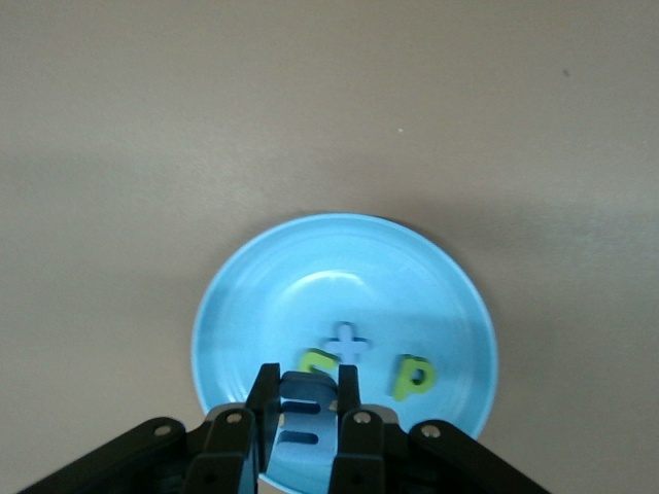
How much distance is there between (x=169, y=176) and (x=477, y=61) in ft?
0.731

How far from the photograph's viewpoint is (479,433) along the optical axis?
0.841 ft

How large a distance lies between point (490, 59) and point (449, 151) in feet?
0.208

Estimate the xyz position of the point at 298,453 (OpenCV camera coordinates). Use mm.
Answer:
(-13, 76, 150)

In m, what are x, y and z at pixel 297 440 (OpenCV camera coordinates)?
(-0.013, 0.071, 0.149)

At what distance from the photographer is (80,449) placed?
1.035ft

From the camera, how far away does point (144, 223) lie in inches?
11.38

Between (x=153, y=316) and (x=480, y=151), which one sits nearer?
(x=480, y=151)

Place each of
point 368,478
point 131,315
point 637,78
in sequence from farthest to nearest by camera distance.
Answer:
1. point 131,315
2. point 637,78
3. point 368,478

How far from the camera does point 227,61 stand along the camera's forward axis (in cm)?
27.1

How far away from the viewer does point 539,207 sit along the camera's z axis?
0.862ft

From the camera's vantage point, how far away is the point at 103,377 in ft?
1.005

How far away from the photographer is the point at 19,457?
32.1cm

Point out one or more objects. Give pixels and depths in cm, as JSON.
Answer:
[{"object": "blue plate", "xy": [258, 298], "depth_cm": 27.7}, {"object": "blue letter", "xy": [305, 418], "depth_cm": 14.5}]

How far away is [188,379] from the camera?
0.300 meters

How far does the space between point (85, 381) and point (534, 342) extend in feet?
1.101

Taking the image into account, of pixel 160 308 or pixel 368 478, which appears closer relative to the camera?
pixel 368 478

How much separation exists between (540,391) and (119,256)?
317 millimetres
